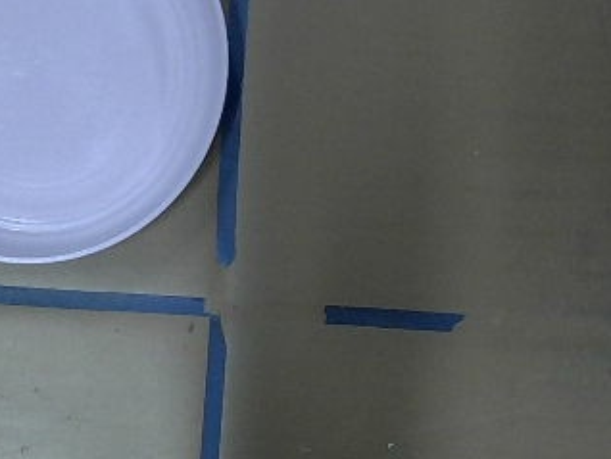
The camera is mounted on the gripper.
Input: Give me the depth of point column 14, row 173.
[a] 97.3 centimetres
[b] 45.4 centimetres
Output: b
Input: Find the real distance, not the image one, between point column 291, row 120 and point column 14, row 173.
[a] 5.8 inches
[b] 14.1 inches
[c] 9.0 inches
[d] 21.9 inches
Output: a
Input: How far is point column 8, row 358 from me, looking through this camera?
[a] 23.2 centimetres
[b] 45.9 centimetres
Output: b
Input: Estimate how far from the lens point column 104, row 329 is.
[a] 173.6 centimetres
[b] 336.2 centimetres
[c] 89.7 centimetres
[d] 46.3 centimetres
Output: d
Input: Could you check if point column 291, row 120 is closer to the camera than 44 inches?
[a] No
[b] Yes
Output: b
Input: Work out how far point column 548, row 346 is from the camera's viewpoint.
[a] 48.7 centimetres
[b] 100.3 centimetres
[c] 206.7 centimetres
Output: a
